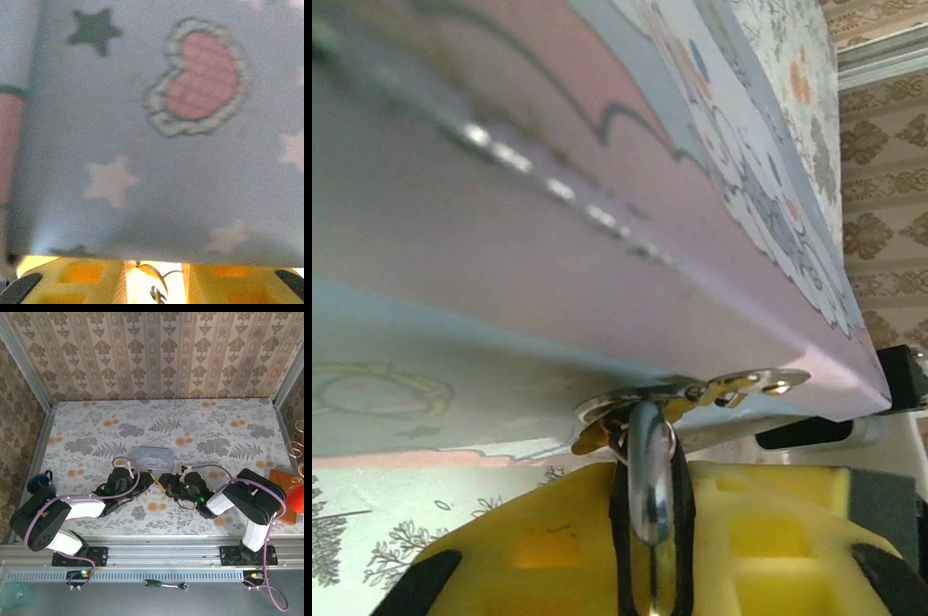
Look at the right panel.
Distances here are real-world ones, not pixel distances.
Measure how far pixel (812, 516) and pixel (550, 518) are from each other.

4 cm

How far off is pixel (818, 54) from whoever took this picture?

58 cm

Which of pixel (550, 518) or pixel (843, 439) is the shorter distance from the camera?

pixel (550, 518)

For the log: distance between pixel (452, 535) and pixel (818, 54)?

67 cm

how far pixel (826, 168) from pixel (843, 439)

51 cm

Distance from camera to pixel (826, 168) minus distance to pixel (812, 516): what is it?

53 cm

